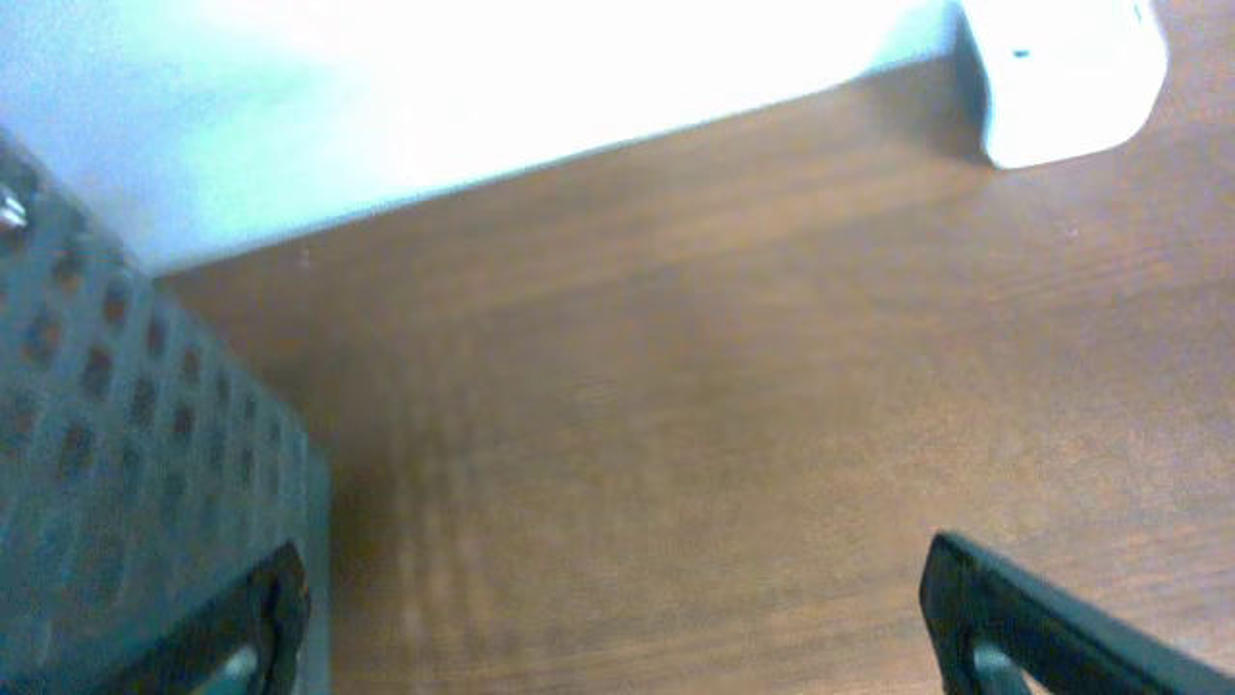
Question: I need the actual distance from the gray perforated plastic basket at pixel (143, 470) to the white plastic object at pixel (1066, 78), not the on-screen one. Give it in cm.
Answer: 52.9

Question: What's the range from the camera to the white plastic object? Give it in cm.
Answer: 37.9

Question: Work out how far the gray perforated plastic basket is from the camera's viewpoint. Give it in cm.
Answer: 25.0

